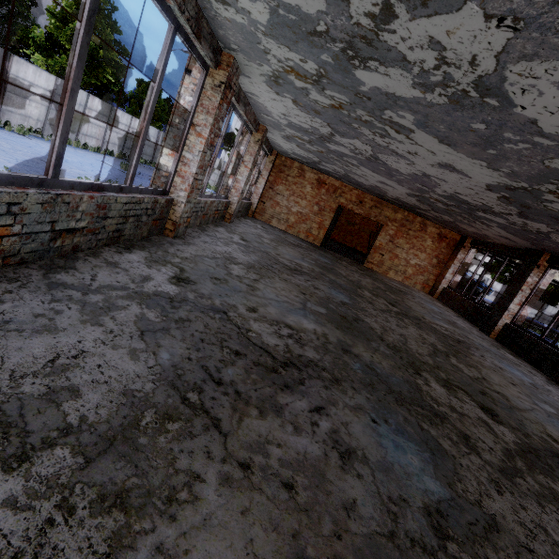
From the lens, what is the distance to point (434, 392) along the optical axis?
3977 mm

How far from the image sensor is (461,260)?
1409cm

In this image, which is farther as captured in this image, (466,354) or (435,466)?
(466,354)

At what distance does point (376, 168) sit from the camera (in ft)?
27.2

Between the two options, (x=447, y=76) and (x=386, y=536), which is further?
(x=447, y=76)

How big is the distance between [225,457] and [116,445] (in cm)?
60

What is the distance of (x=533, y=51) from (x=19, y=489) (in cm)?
404

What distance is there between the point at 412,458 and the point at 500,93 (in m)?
3.44

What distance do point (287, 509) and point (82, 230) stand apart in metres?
3.36

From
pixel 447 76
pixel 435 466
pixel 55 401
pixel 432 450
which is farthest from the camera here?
pixel 447 76

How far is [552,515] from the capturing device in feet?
8.49

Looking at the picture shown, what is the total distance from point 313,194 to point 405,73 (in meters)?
11.4

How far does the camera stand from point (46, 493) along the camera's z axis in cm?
129

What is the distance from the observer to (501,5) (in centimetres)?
195

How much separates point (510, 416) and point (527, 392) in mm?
2176

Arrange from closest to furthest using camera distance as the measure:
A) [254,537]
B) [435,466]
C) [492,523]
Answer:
[254,537] → [492,523] → [435,466]

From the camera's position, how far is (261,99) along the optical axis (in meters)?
6.48

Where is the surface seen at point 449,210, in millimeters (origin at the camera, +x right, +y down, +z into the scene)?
(5506, -2236, 9679)

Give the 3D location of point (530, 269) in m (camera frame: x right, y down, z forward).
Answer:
(8.16, -0.35, 9.74)

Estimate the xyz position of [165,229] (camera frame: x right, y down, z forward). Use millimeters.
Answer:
(-2104, -929, 5551)

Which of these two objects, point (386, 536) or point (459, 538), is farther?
point (459, 538)

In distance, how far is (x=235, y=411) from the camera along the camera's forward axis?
218 cm

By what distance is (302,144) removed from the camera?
9442 mm
